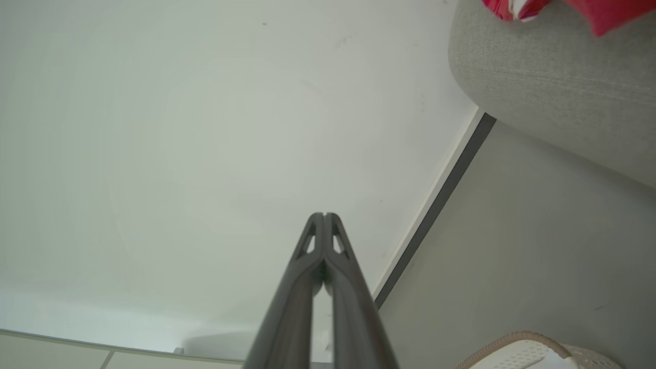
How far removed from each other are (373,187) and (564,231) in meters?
0.42

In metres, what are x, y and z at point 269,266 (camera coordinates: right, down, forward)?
(-0.194, 0.210, 0.839)

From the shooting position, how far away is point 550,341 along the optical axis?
0.29 meters

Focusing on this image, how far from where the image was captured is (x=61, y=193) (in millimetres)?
632

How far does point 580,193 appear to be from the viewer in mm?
419

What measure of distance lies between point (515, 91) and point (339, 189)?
49.5 centimetres

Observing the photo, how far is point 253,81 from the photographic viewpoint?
0.54 metres

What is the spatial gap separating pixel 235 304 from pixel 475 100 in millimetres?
955

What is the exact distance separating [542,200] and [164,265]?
40.38 inches

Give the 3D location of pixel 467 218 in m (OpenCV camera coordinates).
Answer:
(0.378, 0.039, 0.667)

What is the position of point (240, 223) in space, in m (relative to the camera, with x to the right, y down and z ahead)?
(-0.256, 0.056, 0.737)

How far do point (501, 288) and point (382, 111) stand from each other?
478 millimetres

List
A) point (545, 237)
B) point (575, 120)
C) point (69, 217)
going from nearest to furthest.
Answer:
point (575, 120), point (545, 237), point (69, 217)

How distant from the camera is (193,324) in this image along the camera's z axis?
0.97 metres

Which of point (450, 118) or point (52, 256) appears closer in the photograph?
point (450, 118)

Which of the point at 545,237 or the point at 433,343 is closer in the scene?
the point at 545,237

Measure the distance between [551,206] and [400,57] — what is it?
43.0 cm

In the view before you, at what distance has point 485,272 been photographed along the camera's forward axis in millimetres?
581

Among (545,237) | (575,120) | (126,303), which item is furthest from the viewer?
(126,303)

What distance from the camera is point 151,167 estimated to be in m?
0.62

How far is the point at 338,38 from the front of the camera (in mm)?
512

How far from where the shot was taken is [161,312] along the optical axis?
920 millimetres

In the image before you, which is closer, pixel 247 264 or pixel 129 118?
pixel 129 118
